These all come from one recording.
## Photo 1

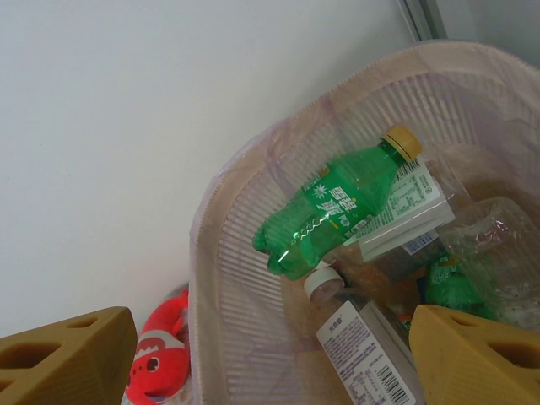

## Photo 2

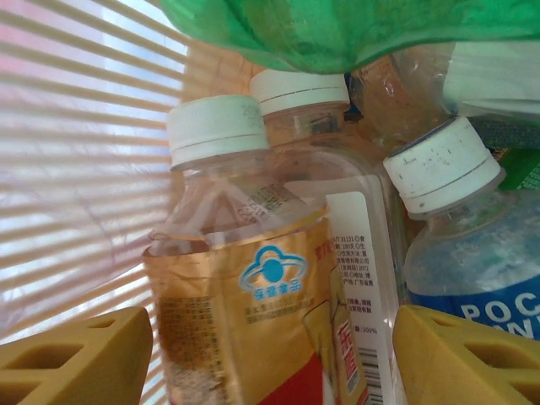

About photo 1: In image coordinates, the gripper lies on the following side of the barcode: left.
